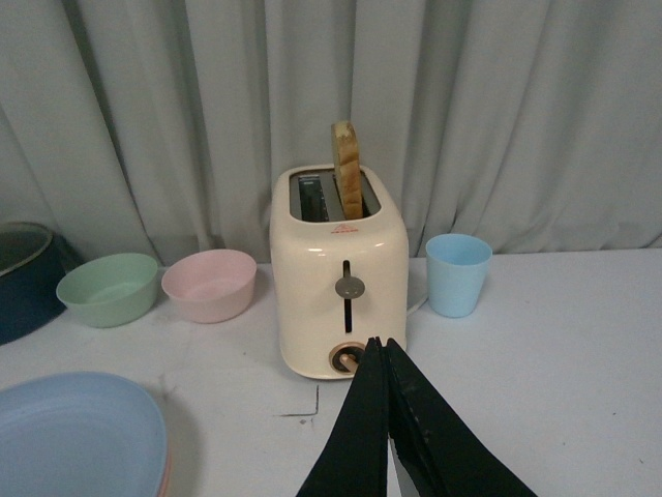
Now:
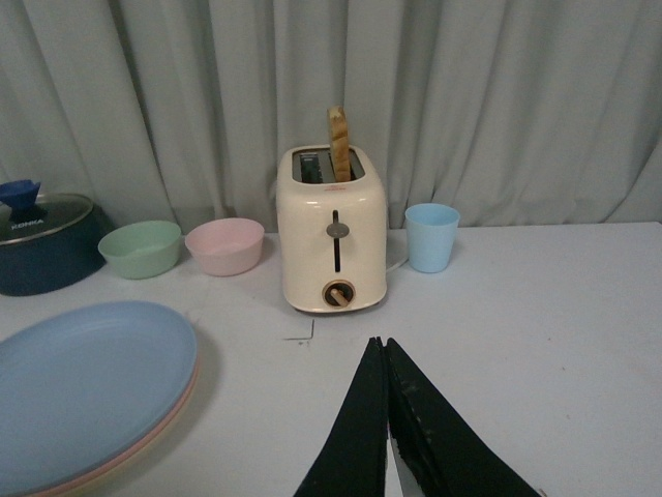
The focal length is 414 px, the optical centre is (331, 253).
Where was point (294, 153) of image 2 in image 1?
[291, 176]
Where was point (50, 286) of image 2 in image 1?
out of view
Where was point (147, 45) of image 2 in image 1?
[109, 46]
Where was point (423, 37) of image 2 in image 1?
[448, 35]
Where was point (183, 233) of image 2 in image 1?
[163, 265]
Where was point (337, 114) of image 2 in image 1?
[346, 132]
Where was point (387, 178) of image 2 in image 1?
[401, 202]
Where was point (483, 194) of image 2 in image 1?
[512, 218]
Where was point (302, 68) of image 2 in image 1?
[300, 74]
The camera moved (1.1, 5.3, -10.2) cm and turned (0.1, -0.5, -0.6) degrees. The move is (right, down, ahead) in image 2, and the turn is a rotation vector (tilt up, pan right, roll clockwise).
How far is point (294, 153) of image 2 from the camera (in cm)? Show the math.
Match in image 1: (291, 176)
Lens distortion: small
With the camera's turn undone = (291, 176) rotated by (-0.1, 0.5, 0.6) degrees = (295, 176)
Disparity in y = 176 - 153 = 23 px
Pixels from centre = 176 - 253 = -77 px
Depth = (focal length * move down - pixels from centre * move ahead) / disparity = (414 * 5.3 - (-77) * (-10.2)) / 23 = (2194.2 - 785.4) / 23 = 1408.8 / 23 = 61.3 cm
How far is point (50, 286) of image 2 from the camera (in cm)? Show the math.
Match in image 1: out of view, so can't triangulate
Depth ≈ 60.0 cm
